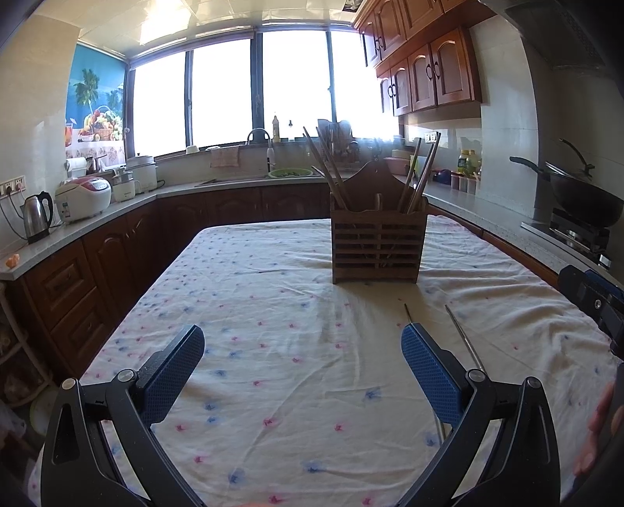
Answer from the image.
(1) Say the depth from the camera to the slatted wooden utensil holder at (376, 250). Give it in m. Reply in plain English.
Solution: Somewhere near 0.35 metres.
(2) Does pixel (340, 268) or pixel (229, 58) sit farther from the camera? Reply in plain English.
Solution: Pixel (229, 58) is farther.
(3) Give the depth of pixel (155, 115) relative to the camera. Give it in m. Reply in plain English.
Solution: It's 1.70 metres away.
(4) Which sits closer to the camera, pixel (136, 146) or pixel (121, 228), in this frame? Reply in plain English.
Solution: Pixel (121, 228) sits closer.
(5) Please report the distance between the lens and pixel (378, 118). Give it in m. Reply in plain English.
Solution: It's 1.77 metres away.
